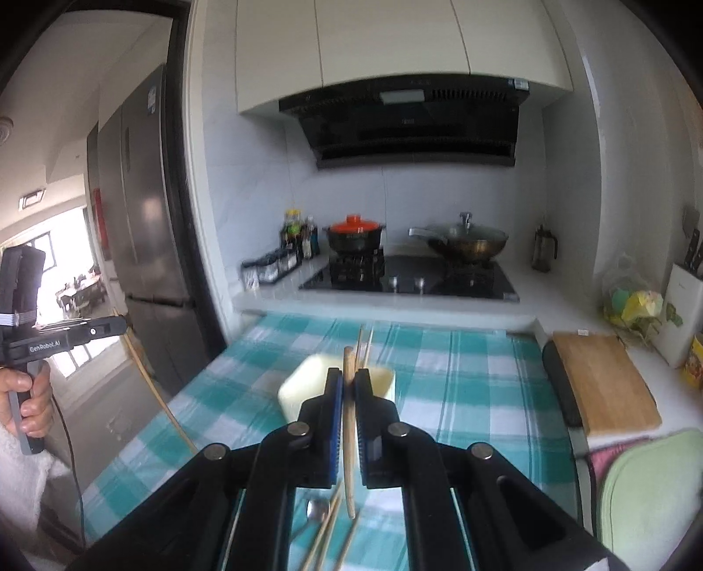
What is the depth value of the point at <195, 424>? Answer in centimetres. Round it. roughly 48 cm
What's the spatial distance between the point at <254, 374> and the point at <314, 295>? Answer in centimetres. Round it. roughly 36 cm
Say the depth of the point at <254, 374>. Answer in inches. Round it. roughly 25 in
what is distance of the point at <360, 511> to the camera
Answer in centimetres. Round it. roughly 31 cm
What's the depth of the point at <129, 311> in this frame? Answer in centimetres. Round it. roughly 132 cm
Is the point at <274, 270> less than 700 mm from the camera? no
